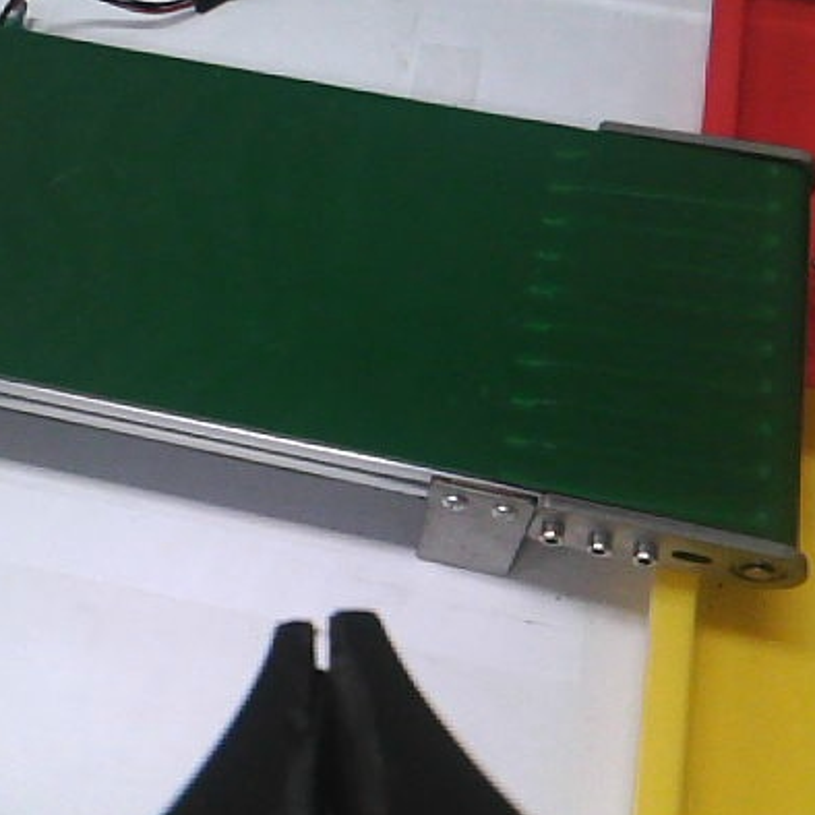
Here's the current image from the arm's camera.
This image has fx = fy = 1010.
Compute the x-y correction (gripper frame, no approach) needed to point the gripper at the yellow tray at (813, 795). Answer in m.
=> Right: 0.158 meters, then down: 0.158 meters
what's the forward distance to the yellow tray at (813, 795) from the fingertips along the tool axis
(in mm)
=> 166 millimeters
